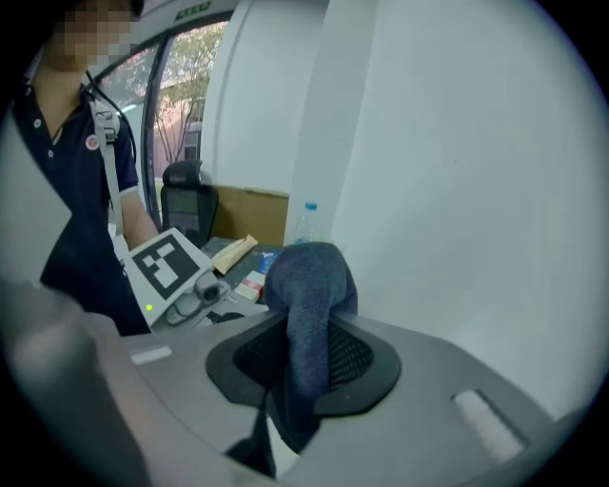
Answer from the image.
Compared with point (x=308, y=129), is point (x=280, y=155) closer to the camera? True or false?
False.
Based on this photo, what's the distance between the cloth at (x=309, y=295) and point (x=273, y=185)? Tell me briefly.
~81.7 centimeters
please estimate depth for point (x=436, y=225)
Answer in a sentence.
I'd estimate 15.6 centimeters.
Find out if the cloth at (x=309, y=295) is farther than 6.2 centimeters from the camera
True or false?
True.
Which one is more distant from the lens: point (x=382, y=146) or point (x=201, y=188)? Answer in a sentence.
That's point (x=201, y=188).
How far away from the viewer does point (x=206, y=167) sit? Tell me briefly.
Estimated at 74.4 centimeters.
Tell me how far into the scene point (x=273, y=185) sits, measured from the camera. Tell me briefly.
79.8 centimeters or so.
